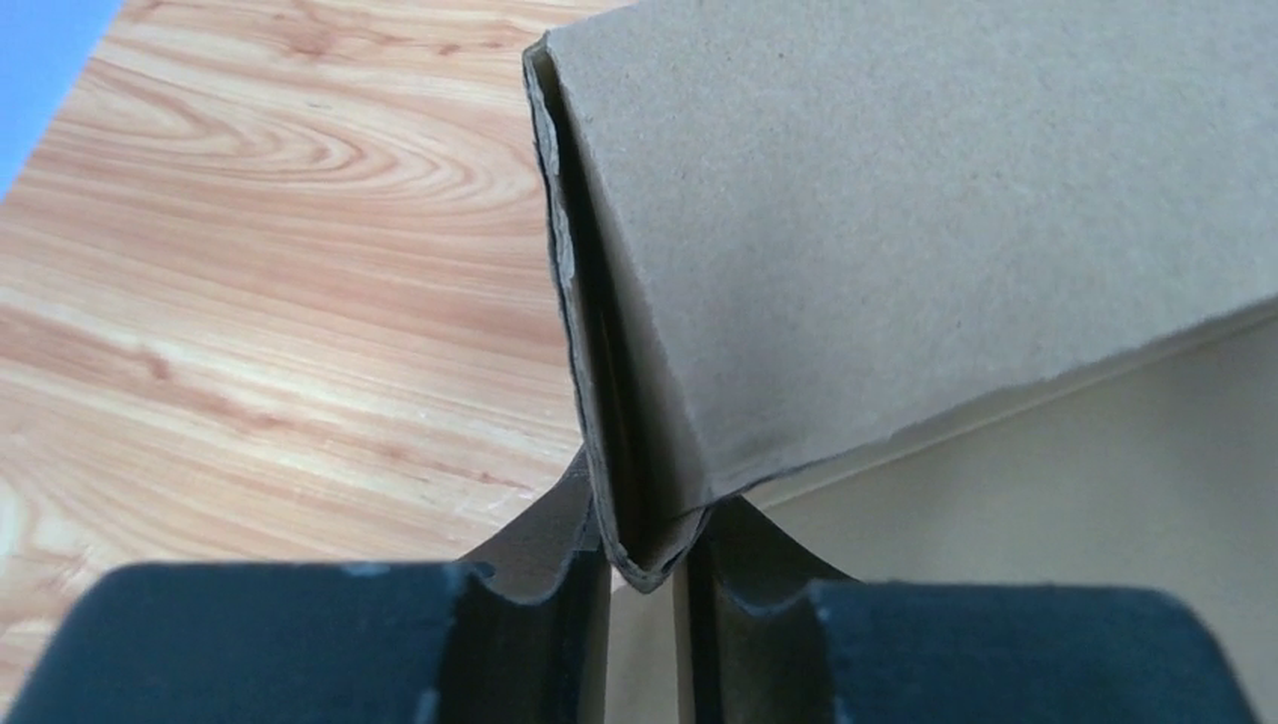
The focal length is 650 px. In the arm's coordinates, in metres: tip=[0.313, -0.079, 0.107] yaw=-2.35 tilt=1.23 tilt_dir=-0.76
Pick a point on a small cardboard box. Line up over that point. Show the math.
Small cardboard box: pixel (917, 207)
Where the gripper would land: (644, 444)
Offset right in the picture: about 0.039 m
Offset up in the picture: about 0.012 m
Picture right, in the arm's axes = (cos(yaw), sin(yaw)) = (cos(-2.35), sin(-2.35)) = (-0.703, -0.711)
Picture up, in the arm's axes = (-sin(yaw), cos(yaw)) = (0.711, -0.703)
Move = offset right * picture right + offset up * picture up = 0.039 * (-0.703, -0.711) + 0.012 * (0.711, -0.703) = (-0.019, -0.036) m
New position = tip + move = (0.313, -0.079) + (-0.019, -0.036) = (0.294, -0.115) m
Distance to move = sqrt((-0.019)^2 + (-0.036)^2) = 0.041 m
Lined up before the move (within 0.02 m)? 0.041 >= 0.02, so no
